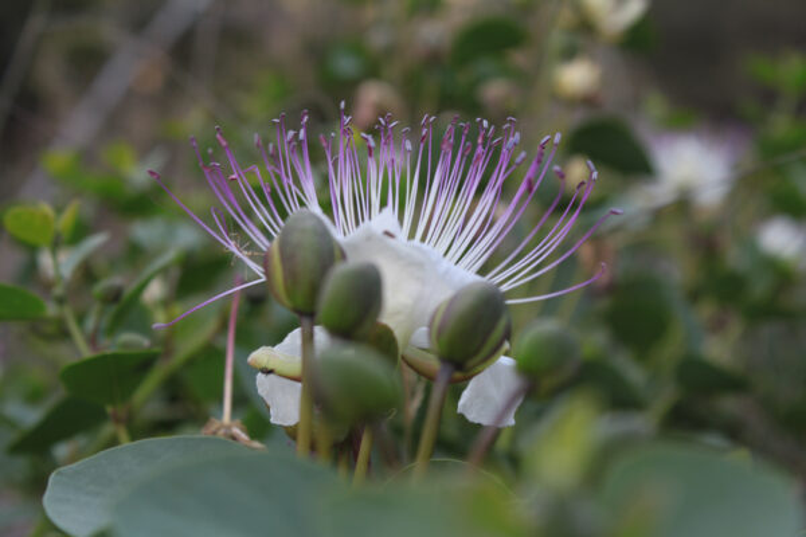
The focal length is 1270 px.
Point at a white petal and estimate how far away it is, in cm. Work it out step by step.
Pixel: (405, 274)
Endpoints: (364, 224), (433, 312)
Span in pixels = sqrt((433 - 364)**2 + (312 - 224)**2) = 112 px
Physical span ~ 1.5 cm
Depth = focal length * physical span / span in pixels = 1270 * 1.5 / 112 = 17.0 cm
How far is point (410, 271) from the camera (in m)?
0.175
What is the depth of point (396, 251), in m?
0.173
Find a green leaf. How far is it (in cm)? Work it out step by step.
Pixel: (108, 376)
Endpoints: (65, 387), (159, 355)
Span in pixels = sqrt((159 - 65)**2 + (387 - 355)**2) = 99 px
Physical span ~ 1.7 cm
Depth = focal length * physical span / span in pixels = 1270 * 1.7 / 99 = 21.8 cm
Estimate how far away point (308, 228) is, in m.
0.159
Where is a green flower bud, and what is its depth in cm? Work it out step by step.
Pixel: (301, 262)
Endpoints: (290, 309), (312, 212)
Span in pixels = sqrt((312 - 290)**2 + (309 - 212)**2) = 99 px
Physical span ~ 1.2 cm
Depth = focal length * physical span / span in pixels = 1270 * 1.2 / 99 = 15.4 cm
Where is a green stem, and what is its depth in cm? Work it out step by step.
Pixel: (305, 388)
Endpoints: (304, 455), (308, 317)
Span in pixels = sqrt((308 - 304)**2 + (455 - 317)**2) = 138 px
Physical span ~ 1.8 cm
Depth = focal length * physical span / span in pixels = 1270 * 1.8 / 138 = 16.6 cm
